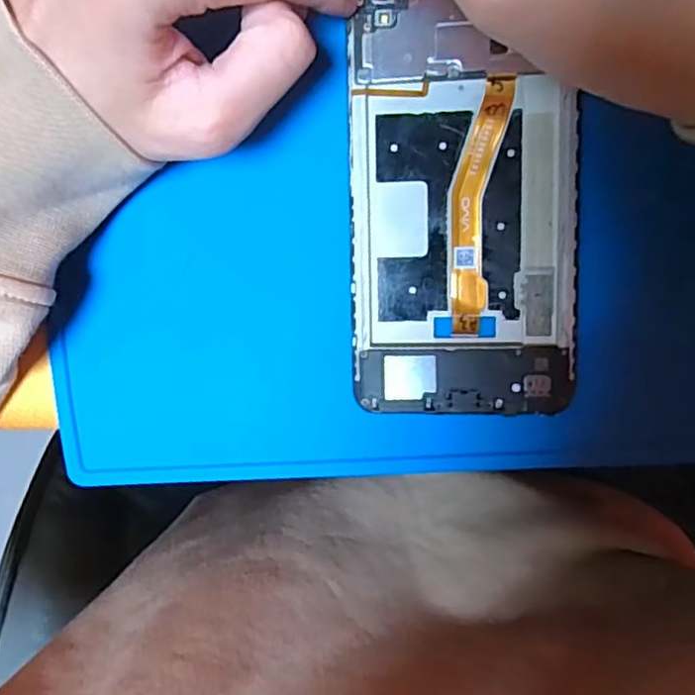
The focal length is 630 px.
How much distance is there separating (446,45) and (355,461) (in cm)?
14.2

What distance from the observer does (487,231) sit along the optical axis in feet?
0.670

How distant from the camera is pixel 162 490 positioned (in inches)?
18.35

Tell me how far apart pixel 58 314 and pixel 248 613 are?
144 mm

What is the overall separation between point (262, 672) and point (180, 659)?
4.0 centimetres

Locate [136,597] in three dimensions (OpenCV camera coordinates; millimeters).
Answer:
(-95, 112, 286)

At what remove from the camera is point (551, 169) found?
20.0 centimetres

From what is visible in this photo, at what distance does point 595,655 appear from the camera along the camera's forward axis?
0.334 m

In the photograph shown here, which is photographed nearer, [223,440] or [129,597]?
[223,440]

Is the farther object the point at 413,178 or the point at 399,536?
the point at 399,536

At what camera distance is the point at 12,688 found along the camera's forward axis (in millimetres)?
244

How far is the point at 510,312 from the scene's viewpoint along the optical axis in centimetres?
20.8

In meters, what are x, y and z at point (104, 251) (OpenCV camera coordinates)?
(-0.085, -0.034, 0.218)

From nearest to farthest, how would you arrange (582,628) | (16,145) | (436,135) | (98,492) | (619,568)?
(16,145), (436,135), (582,628), (619,568), (98,492)

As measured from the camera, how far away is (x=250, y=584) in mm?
278

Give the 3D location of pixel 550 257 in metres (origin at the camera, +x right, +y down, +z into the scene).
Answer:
(0.065, -0.029, 0.204)

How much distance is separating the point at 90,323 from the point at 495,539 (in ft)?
0.856

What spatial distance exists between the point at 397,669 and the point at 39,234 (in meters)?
0.248

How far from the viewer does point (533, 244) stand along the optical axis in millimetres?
204

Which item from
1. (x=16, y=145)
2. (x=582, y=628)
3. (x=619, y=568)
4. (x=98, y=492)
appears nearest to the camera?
(x=16, y=145)

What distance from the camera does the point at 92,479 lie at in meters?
0.232

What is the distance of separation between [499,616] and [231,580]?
16.4cm

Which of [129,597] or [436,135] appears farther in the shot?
[129,597]
